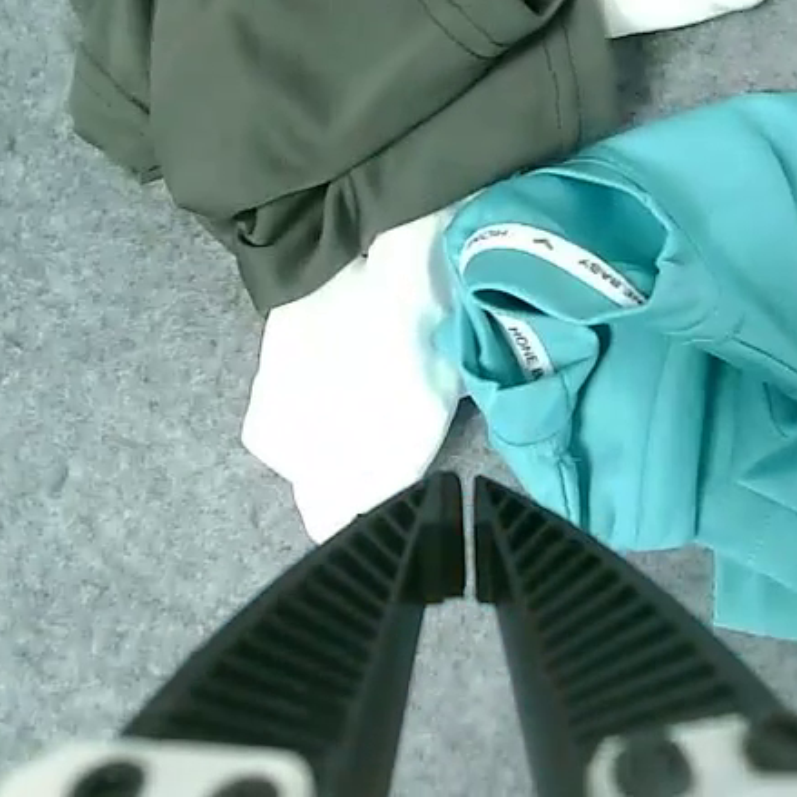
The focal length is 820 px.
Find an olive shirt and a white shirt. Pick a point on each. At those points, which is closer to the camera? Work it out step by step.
Olive shirt: at (331, 73), depth ~ 21.9 cm
White shirt: at (356, 398), depth ~ 24.7 cm
Depths: 21.9 < 24.7
Closer: olive shirt
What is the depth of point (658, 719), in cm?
8.2
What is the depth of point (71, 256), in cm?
28.9
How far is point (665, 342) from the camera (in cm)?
23.5
